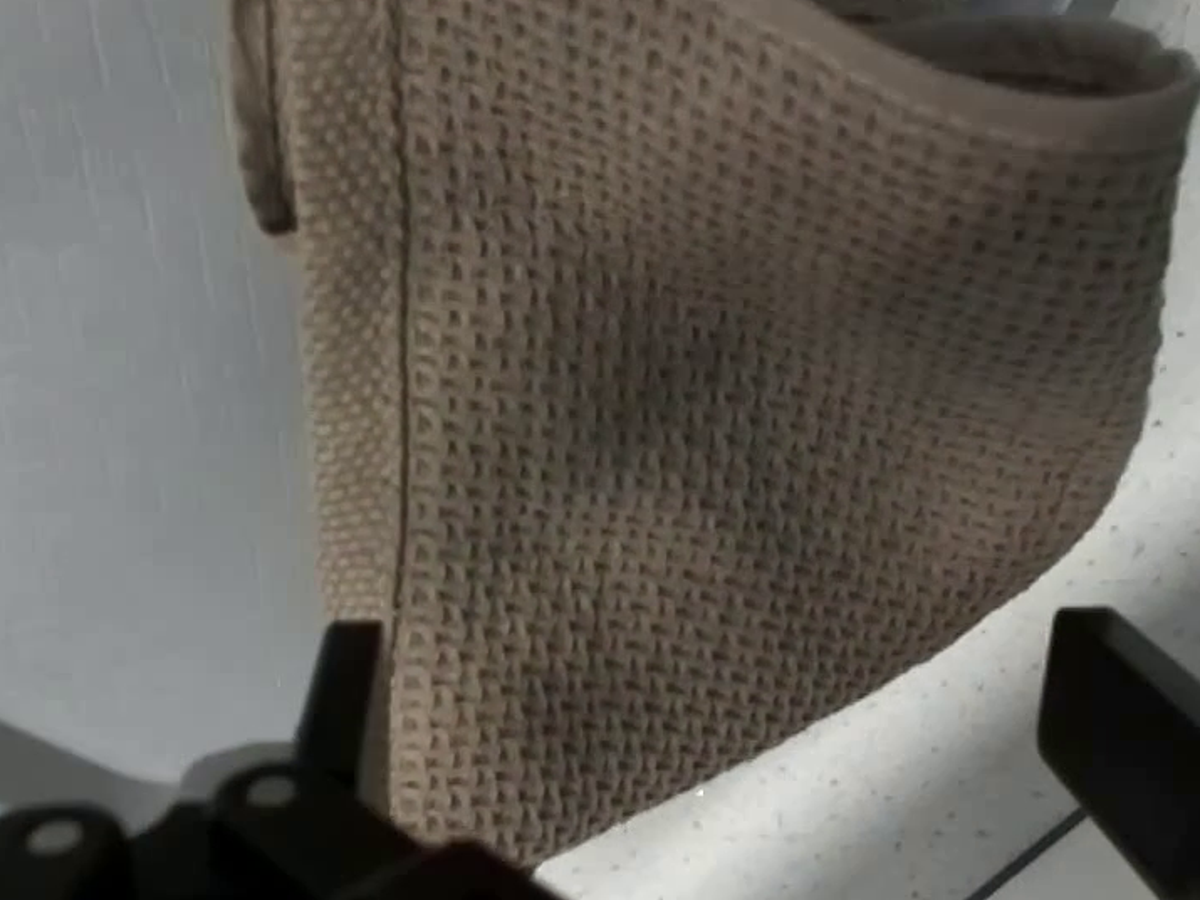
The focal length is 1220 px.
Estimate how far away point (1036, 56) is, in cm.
16.1
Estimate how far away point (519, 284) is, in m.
0.208
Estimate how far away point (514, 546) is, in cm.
22.7
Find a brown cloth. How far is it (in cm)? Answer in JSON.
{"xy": [724, 217], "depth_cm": 19.1}
